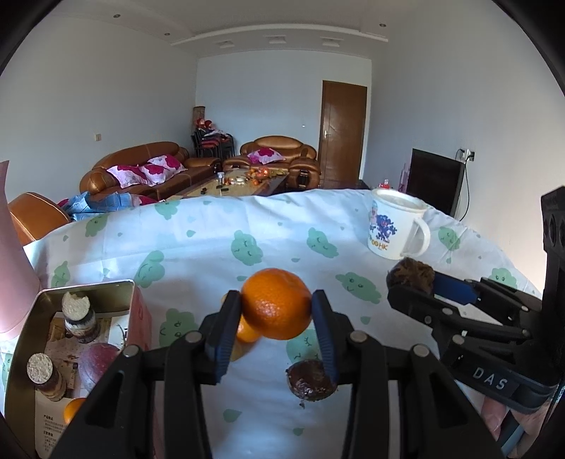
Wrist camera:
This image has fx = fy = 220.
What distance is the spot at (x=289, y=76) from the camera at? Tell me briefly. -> 10.8 ft or so.
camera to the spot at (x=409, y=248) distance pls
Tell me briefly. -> Close to 1.0 ft.
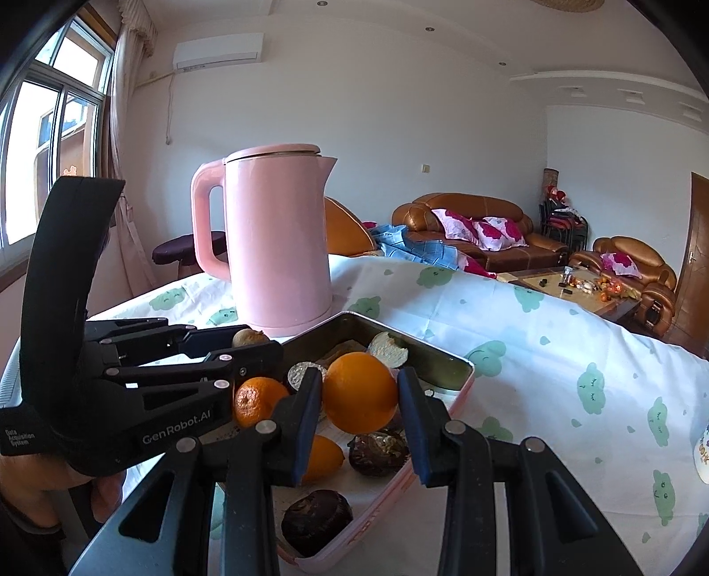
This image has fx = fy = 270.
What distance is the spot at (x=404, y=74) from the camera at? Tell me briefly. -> 6.8 ft or so.
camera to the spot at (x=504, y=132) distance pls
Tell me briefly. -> Close to 8.9 ft.
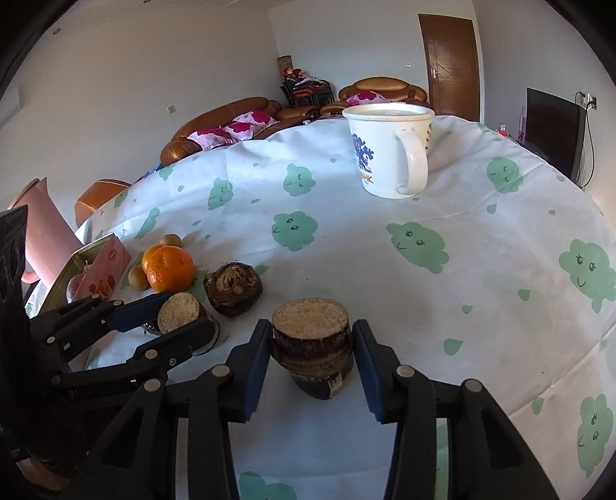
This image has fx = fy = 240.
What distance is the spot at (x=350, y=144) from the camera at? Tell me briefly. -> 1.0 ft or so.
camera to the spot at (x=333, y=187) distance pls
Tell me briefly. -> Close to 0.9 ft.
